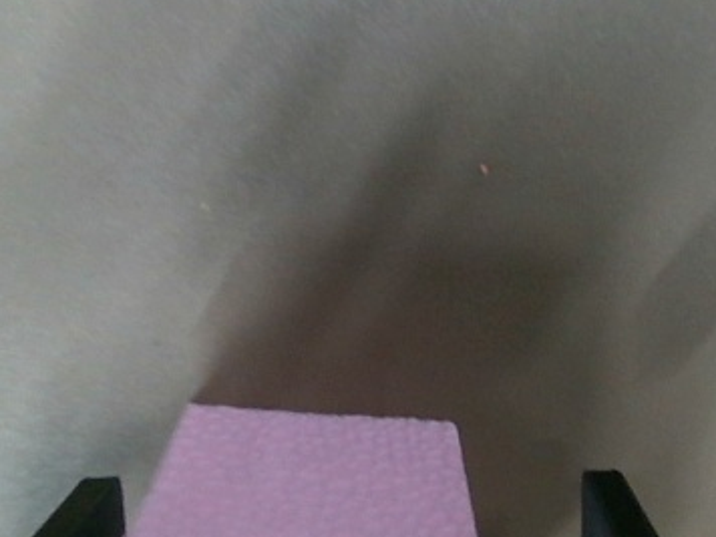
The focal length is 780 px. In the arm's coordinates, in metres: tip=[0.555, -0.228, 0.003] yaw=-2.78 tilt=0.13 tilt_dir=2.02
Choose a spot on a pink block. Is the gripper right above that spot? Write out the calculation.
Pink block: at (304, 527)
Going straight down, the gripper lands at: (355, 483)
Offset right in the picture ≈ -0.007 m
Offset up in the picture ≈ 0.012 m, after correcting for the viewing angle (in raw pixels, the point is below the landing spot)
Picture right, in the arm's axes = (cos(yaw), sin(yaw)) = (cos(-2.78), sin(-2.78)) = (-0.935, -0.354)
Picture up, in the arm's axes = (-sin(yaw), cos(yaw)) = (0.354, -0.935)
Move = offset right × picture right + offset up × picture up = -0.007 × (-0.935, -0.354) + 0.012 × (0.354, -0.935) = (0.011, -0.009) m
Goal = tip + move = (0.555, -0.228) + (0.011, -0.009) = (0.566, -0.237) m
Distance to move = √(0.011² + (-0.009)²) = 0.014 m
Lined up (within 0.02 m)? 0.014 < 0.02, so yes
